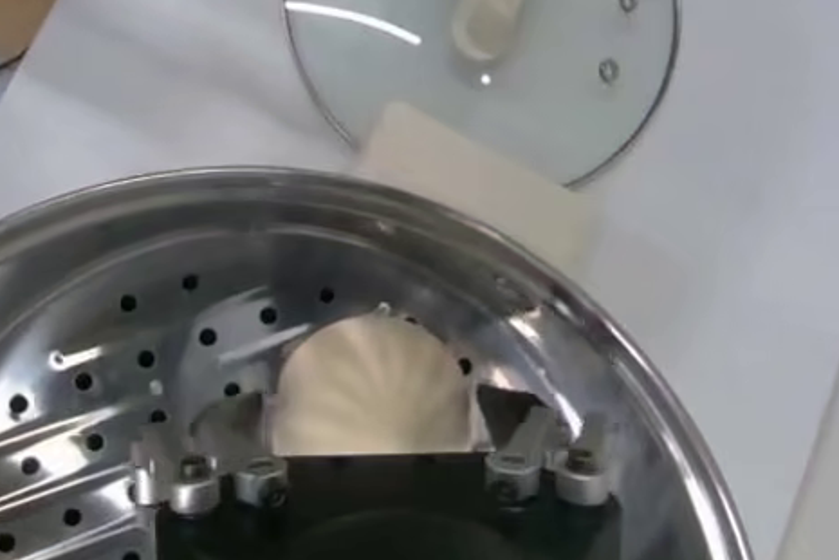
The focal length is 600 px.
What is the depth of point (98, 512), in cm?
22.5
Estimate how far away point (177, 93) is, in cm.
38.6
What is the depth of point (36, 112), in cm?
37.4
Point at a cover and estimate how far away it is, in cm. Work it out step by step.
Position in the image: (477, 38)
Endpoints: (298, 57), (673, 57)
Span in pixels = 673 - 298 = 375 px
Physical span ≈ 27.5 cm
Distance = focal length × physical span / span in pixels = 600 × 27.5 / 375 = 44.0 cm
